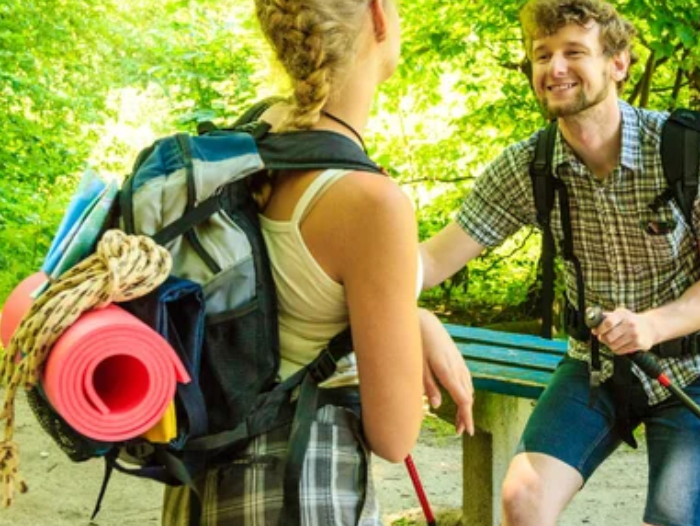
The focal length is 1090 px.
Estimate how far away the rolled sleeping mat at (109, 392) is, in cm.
141.0
